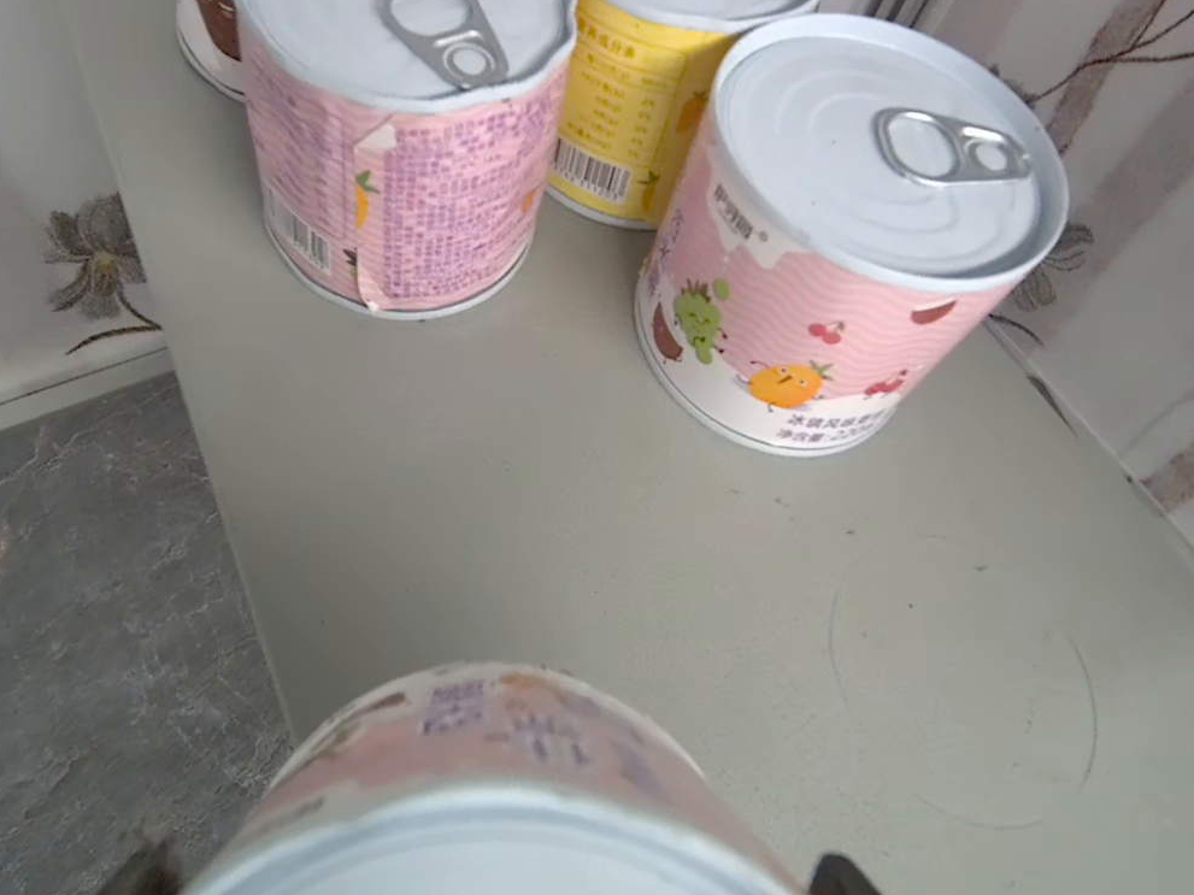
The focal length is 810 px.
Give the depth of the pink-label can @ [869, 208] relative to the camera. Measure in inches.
6.3
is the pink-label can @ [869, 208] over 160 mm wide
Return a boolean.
False
